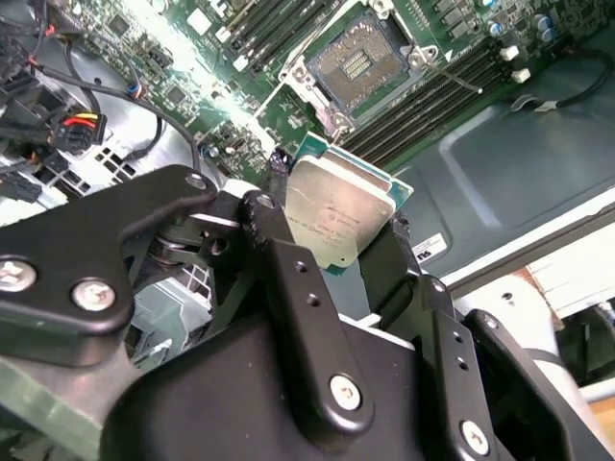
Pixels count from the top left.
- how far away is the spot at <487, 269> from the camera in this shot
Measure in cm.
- about 19.8 cm
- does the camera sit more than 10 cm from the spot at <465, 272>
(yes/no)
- yes
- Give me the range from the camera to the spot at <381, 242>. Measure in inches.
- about 5.8 in
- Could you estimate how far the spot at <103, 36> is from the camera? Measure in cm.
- about 27.2 cm
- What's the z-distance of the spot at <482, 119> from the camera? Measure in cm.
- about 29.9 cm
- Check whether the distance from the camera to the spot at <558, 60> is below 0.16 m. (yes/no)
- no
